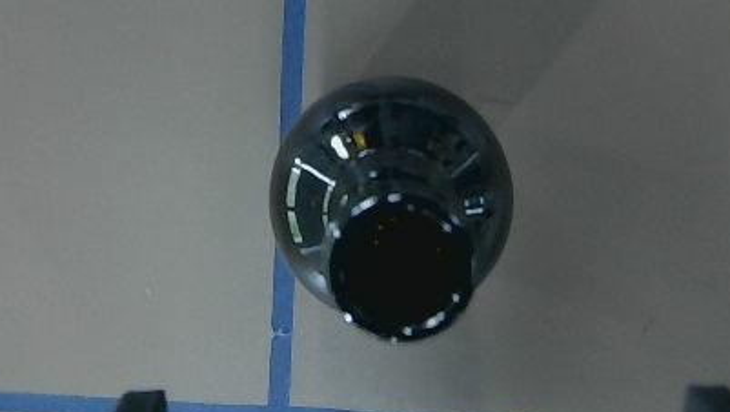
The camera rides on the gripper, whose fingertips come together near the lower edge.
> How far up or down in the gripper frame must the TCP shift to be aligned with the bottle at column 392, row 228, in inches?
1.5 in up
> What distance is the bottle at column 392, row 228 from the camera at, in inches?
roughly 5.8 in
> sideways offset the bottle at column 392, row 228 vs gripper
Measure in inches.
0.2 in left
